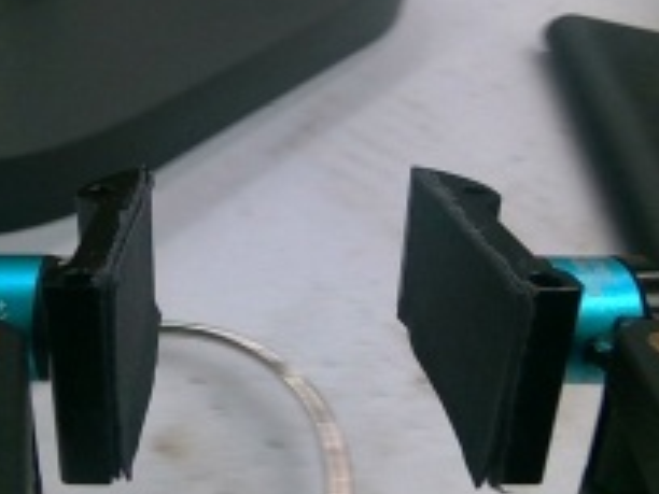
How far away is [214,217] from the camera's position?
0.713ft

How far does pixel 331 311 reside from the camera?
206 millimetres

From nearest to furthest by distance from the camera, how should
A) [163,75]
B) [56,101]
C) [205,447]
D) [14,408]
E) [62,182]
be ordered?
[14,408] → [205,447] → [62,182] → [56,101] → [163,75]

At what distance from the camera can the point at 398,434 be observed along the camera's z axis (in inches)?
7.32

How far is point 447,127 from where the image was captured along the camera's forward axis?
0.277 meters

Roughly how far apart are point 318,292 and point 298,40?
0.095 meters

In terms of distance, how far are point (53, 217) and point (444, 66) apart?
181 millimetres

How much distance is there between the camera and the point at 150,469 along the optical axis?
0.162 meters

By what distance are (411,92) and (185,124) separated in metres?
0.105

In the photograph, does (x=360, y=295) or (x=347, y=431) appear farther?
(x=360, y=295)

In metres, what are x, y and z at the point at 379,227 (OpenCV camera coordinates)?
(0.015, -0.006, 0.232)

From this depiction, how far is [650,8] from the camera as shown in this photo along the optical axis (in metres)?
0.386

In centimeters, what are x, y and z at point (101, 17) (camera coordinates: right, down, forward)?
(-9.3, -9.3, 27.2)

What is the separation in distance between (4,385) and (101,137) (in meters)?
0.139

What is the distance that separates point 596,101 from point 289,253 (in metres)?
0.149

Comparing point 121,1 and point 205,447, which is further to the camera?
point 121,1

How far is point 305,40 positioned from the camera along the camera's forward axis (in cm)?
25.2

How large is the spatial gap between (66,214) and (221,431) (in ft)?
0.265

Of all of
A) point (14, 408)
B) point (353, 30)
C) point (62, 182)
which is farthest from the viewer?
point (353, 30)

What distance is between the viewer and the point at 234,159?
237 mm

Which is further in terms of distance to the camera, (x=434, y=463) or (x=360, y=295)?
(x=360, y=295)

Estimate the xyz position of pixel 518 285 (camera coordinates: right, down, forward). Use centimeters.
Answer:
(2.0, 0.4, 8.0)

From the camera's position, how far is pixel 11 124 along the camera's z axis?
221 millimetres
